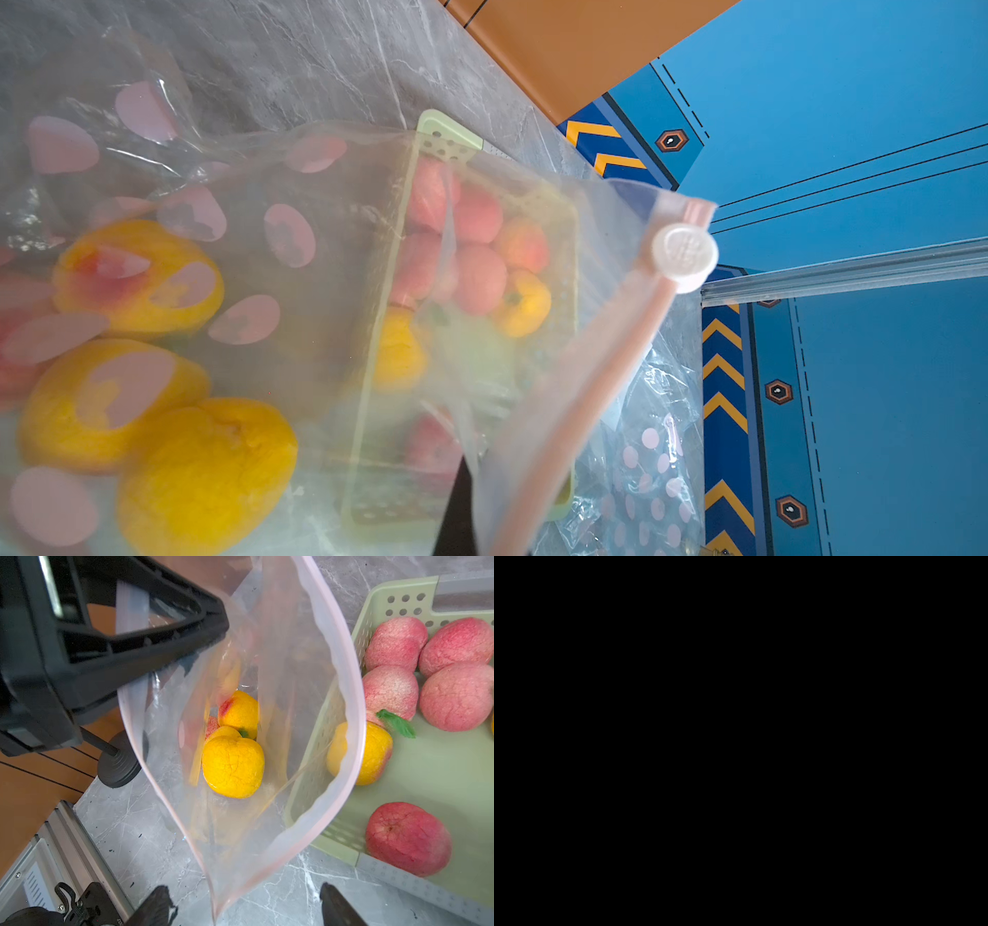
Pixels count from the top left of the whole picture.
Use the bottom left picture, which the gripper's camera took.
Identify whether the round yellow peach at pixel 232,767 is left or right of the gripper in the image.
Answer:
Left
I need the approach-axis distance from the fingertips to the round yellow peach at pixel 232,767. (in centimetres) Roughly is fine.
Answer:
~14 centimetres
